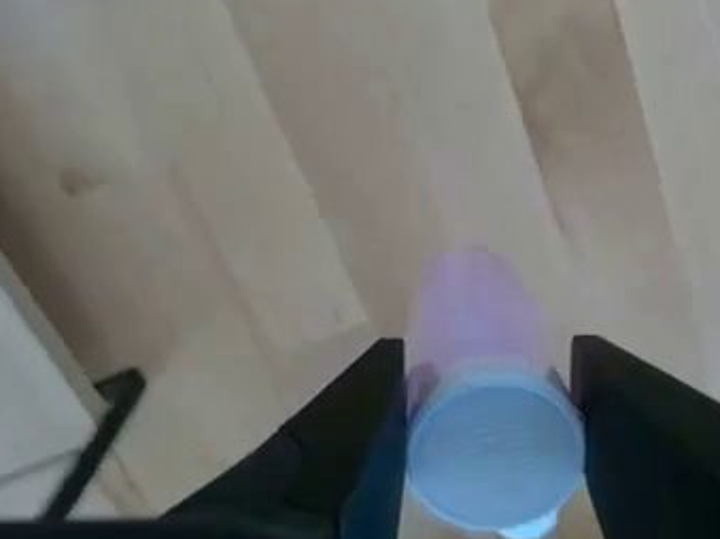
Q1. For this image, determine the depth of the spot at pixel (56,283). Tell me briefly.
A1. About 12.3 inches from the camera.

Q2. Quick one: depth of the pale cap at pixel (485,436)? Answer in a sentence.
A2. I'd say 3.7 inches.

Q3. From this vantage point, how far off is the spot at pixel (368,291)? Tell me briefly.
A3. 12.1 inches from the camera.

